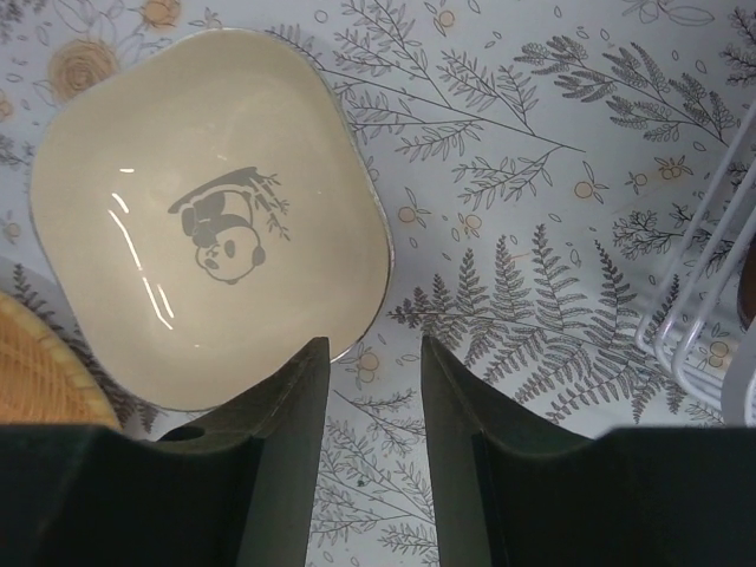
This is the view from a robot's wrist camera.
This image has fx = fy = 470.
I need to center on the dish rack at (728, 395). Shift left or right? right
